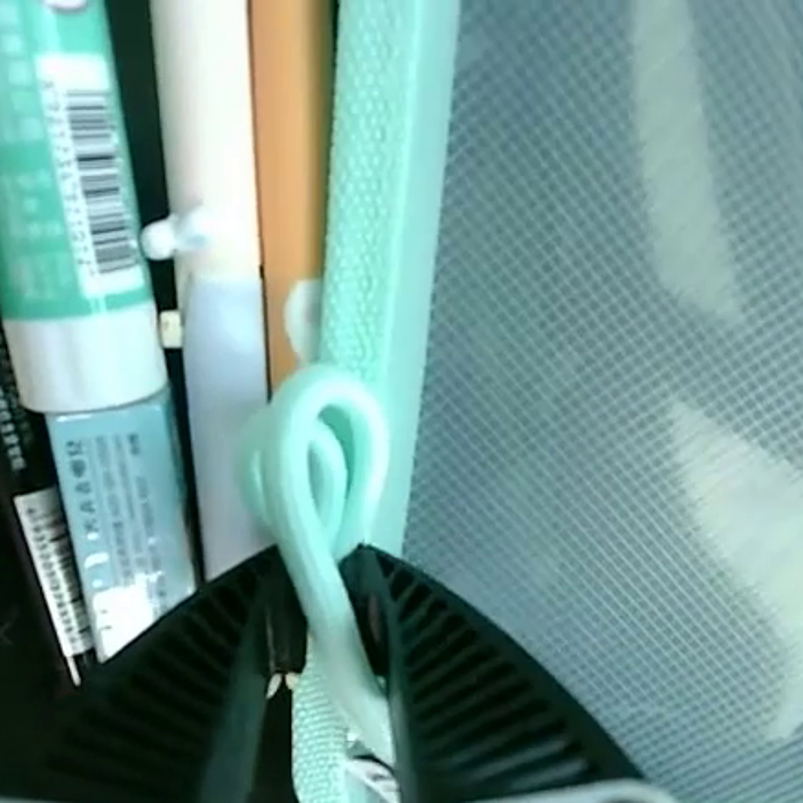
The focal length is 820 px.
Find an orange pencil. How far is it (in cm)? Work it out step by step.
Pixel: (290, 164)
Endpoints: (257, 195), (325, 195)
Apparent size = 325 - 257 = 68 px
Actual size ≈ 1.1 cm
Depth = focal length · actual size / apparent size = 820 · 1.1 / 68 = 13.3 cm
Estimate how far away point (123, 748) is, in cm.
9.0
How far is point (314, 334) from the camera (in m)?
0.141
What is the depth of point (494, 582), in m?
0.171
